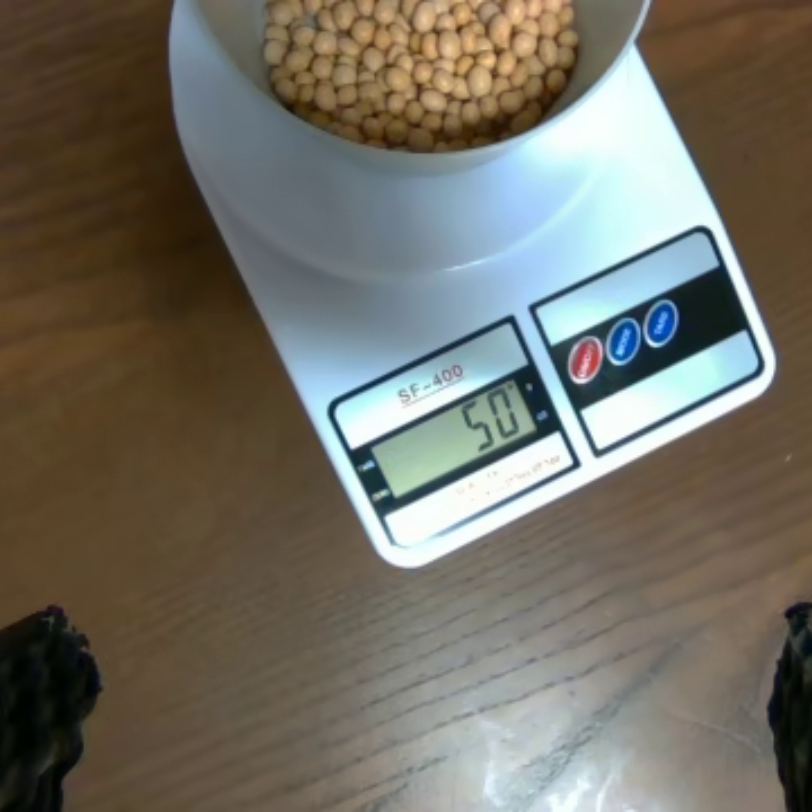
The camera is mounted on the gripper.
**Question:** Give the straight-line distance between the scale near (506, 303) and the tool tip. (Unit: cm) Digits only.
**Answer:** 16.0

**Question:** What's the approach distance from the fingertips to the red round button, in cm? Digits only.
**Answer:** 15.5

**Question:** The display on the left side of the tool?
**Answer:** no

